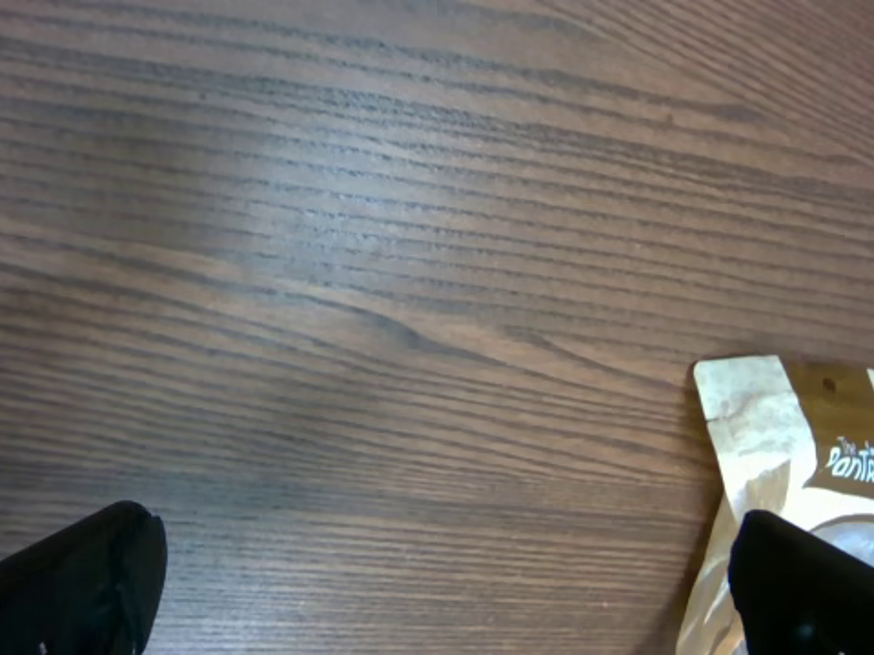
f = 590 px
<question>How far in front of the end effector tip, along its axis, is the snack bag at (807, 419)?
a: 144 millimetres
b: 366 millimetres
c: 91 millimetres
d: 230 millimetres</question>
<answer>a</answer>
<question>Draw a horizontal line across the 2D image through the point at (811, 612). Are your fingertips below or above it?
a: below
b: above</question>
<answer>b</answer>
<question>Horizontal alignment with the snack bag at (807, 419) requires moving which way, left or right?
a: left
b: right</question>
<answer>b</answer>
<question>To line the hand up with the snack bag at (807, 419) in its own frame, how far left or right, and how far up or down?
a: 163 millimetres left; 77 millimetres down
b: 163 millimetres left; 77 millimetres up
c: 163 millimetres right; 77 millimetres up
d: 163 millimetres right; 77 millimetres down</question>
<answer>d</answer>
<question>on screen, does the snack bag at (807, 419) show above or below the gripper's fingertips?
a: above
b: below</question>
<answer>a</answer>
